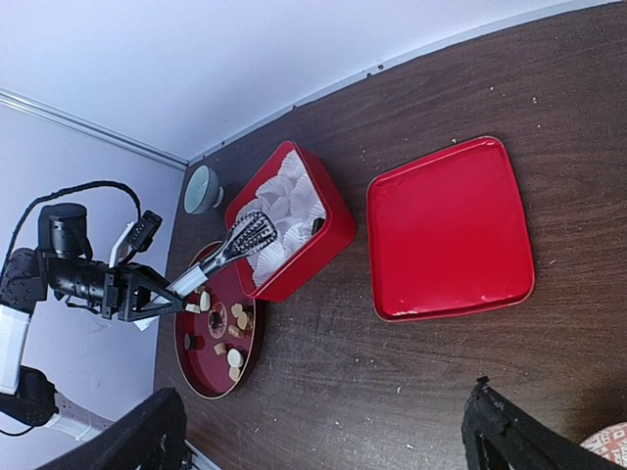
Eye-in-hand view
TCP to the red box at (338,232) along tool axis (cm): 31.8
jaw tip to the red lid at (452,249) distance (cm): 28.8
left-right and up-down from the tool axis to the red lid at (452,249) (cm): 14.2 right and 6.6 down
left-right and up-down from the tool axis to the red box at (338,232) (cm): 2.2 right and 7.9 down
